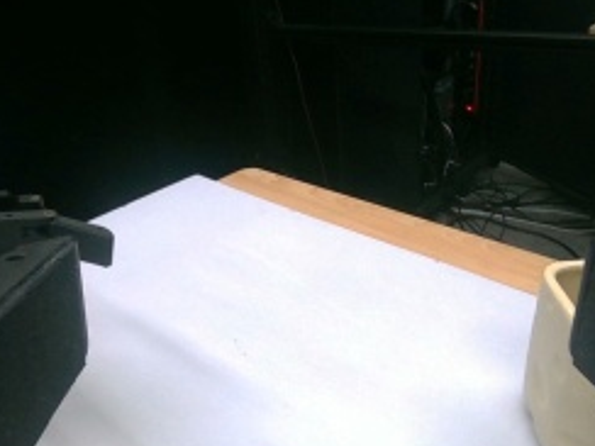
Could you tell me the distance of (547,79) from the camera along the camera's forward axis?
173.6 centimetres

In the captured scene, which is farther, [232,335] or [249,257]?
[249,257]

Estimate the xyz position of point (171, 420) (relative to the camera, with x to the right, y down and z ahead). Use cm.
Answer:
(-9.0, 14.1, 37.3)

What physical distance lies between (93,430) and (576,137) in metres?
1.725

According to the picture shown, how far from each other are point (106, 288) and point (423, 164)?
1462 millimetres

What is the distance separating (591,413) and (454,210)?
1.708 metres

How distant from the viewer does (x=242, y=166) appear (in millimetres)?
1611

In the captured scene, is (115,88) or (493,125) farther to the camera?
(493,125)

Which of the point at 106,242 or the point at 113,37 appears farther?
the point at 113,37

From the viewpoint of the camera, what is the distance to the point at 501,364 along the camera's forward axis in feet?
1.317

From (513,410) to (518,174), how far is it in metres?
1.993

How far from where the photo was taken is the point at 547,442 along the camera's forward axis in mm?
316

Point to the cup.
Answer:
(593,405)

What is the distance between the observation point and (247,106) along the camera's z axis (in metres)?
1.528

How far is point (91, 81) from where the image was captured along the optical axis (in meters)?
1.201

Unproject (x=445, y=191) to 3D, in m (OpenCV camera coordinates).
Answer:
(0.512, -0.111, 1.883)

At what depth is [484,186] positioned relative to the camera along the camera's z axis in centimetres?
209.3

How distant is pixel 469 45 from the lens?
3.655 feet
